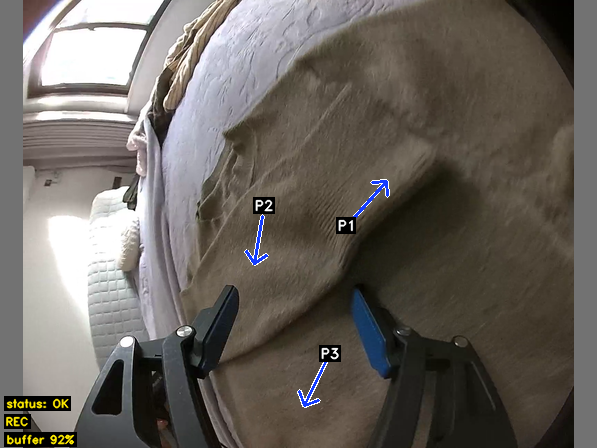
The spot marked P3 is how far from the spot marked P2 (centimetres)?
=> 12.6
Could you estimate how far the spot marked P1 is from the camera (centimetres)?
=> 9.2
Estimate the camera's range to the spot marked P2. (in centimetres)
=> 17.1
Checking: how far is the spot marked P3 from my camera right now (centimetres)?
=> 12.8
